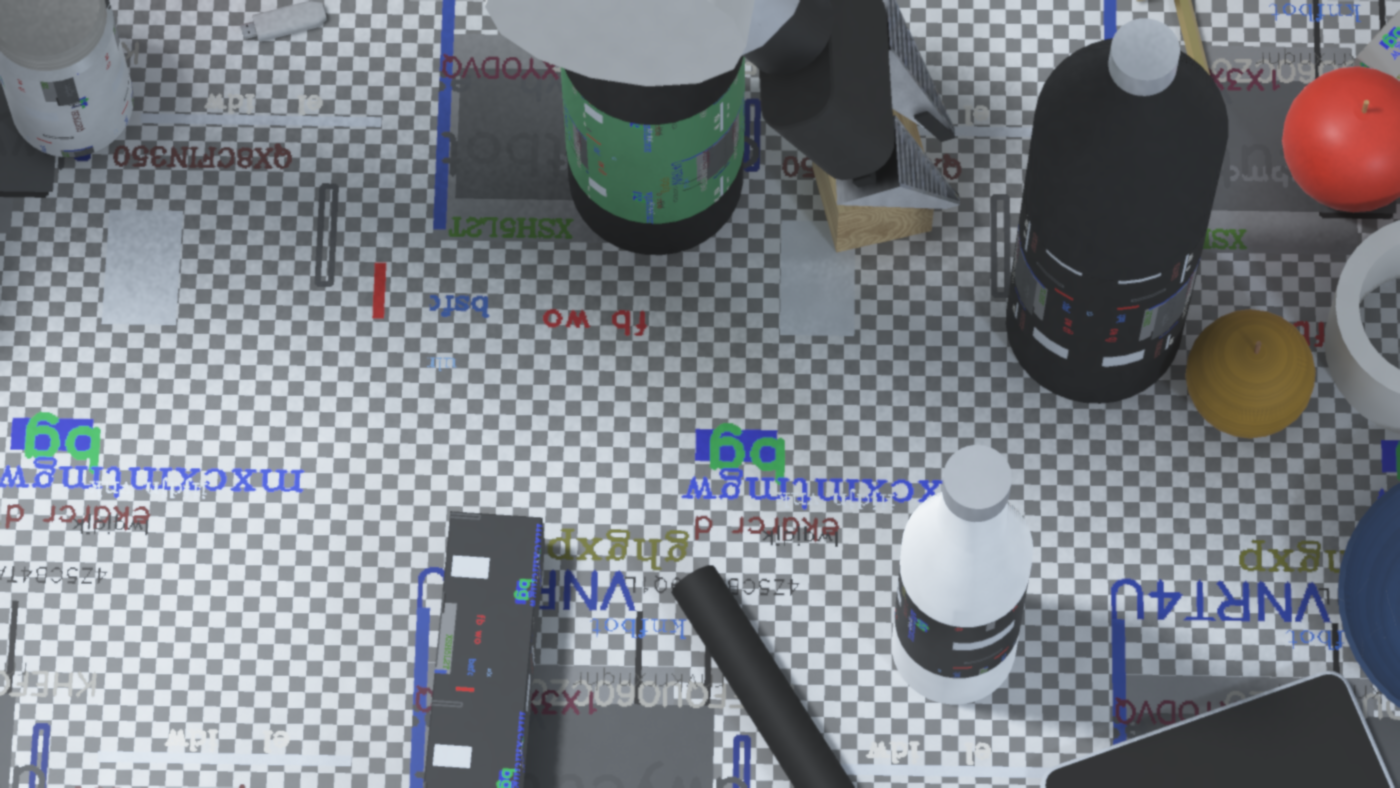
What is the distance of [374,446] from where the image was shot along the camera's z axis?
2.398 meters

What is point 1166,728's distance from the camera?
2335 mm

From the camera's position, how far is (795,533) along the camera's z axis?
2.380 m

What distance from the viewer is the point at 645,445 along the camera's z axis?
2397 mm

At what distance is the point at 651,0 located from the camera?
186.0 cm

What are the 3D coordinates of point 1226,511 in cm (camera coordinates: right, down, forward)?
(25.7, 5.7, 238.4)

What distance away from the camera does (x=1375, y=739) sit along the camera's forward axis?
92.15 inches

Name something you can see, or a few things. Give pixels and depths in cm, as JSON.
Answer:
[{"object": "plug", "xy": [284, 21], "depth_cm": 247.5}]

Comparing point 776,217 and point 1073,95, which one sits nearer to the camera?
point 1073,95

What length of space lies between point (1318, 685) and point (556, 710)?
36.6 cm

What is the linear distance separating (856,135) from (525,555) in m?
0.404

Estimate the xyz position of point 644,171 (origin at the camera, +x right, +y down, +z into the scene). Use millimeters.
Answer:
(-27, -107, 2340)

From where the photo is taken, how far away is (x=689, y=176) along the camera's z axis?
2354mm

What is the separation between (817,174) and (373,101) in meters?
0.228

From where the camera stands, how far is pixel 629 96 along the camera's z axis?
2.264 metres

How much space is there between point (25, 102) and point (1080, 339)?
53.0 centimetres

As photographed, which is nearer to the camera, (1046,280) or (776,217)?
(1046,280)
